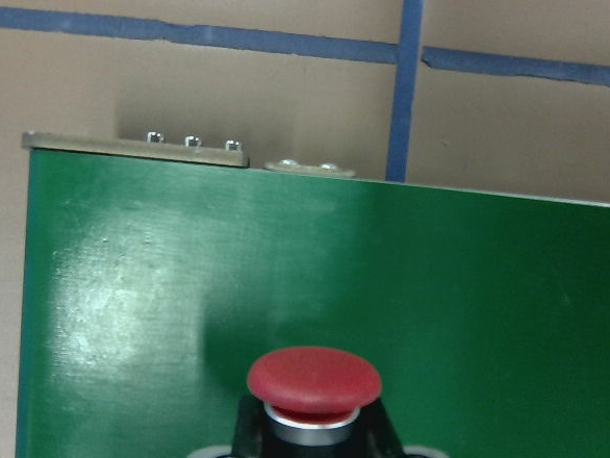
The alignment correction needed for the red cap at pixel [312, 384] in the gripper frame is 0 cm left and 2 cm up.
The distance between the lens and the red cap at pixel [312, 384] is 14 cm.
